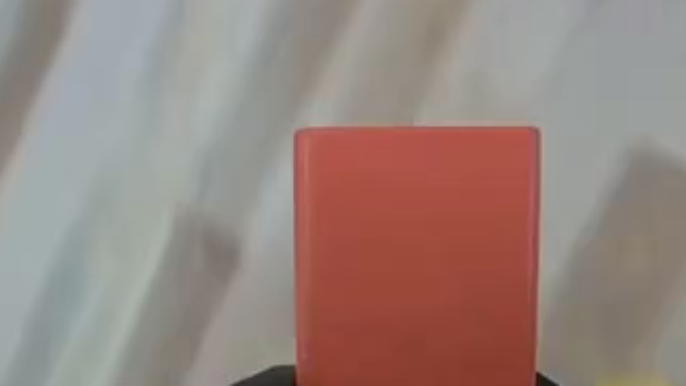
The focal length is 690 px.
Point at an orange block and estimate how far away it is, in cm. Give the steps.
Pixel: (416, 195)
Edges: (298, 367), (532, 367)
Apparent size = 532 - 298 = 234 px
True size ≈ 3.1 cm
Distance = focal length * true size / apparent size = 690 * 3.1 / 234 = 9.1 cm
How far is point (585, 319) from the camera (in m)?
0.295
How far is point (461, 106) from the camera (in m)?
0.300
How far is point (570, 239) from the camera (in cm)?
29.4
